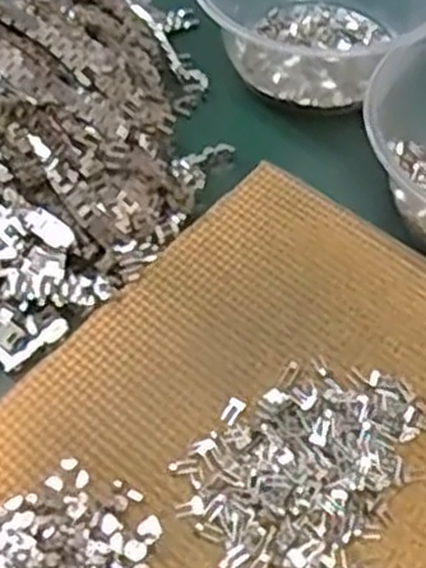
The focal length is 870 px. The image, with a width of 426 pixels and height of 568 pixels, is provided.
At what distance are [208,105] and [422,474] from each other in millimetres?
231

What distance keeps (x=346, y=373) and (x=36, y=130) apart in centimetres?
16.8

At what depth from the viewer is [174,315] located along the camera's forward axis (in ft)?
1.242

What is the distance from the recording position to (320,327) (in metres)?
0.374

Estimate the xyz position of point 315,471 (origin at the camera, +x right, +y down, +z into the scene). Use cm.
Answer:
(3.9, 7.1, 33.2)

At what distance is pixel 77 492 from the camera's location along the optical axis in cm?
33.1

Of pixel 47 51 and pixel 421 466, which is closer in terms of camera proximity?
pixel 421 466

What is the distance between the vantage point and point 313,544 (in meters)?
0.319

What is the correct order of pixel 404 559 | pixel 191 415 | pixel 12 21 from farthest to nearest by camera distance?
1. pixel 12 21
2. pixel 191 415
3. pixel 404 559

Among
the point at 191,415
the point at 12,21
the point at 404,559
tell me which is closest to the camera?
the point at 404,559

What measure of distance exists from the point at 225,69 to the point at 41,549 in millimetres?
275

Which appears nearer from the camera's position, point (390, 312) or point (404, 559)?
point (404, 559)

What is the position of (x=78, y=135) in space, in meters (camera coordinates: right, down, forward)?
(-0.059, -0.065, 0.383)

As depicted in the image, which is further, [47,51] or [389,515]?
[47,51]

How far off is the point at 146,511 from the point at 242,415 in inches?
2.07

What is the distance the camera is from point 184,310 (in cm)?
38.0

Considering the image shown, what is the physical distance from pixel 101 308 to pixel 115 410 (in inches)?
1.94

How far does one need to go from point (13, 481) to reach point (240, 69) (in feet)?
0.810

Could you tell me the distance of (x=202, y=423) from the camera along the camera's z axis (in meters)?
0.350

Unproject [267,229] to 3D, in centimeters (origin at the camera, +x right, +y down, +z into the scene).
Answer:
(2.5, -2.6, 40.5)

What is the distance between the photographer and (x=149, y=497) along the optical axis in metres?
0.330

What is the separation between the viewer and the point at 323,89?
1.477ft

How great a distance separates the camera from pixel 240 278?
1.276 ft
